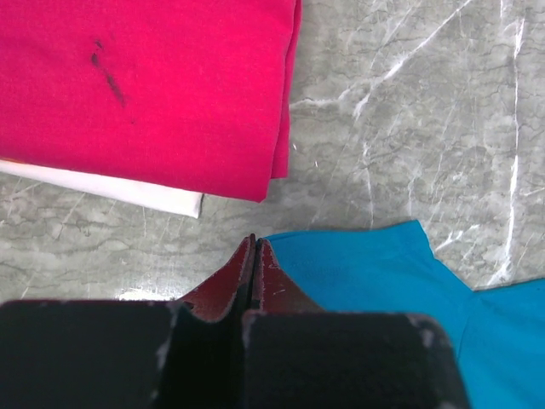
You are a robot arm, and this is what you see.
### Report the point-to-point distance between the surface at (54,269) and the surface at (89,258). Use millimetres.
26 millimeters

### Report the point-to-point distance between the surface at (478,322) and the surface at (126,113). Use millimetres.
305 millimeters

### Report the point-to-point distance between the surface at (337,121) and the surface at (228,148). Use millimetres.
112 millimeters

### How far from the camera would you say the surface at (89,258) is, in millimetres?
242 millimeters

